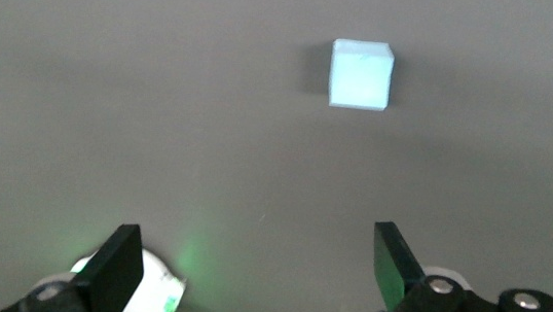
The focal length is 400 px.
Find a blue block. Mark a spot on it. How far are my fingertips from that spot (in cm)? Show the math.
Where the fingertips would meet: at (259, 249), depth ≈ 16.4 cm
Blue block: at (362, 65), depth ≈ 41.1 cm
Forward = object depth − fingertip depth = 41.1 − 16.4 = 24.7 cm
Right of the fingertips ≈ 9.0 cm
Down from the fingertips ≈ -9.6 cm
Distance = √(forward² + right² + down²) = √(24.7² + 9.0² + (-9.6)²) = 28.0 cm
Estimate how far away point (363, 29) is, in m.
0.46
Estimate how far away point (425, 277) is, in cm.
11.4
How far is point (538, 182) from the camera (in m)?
0.51
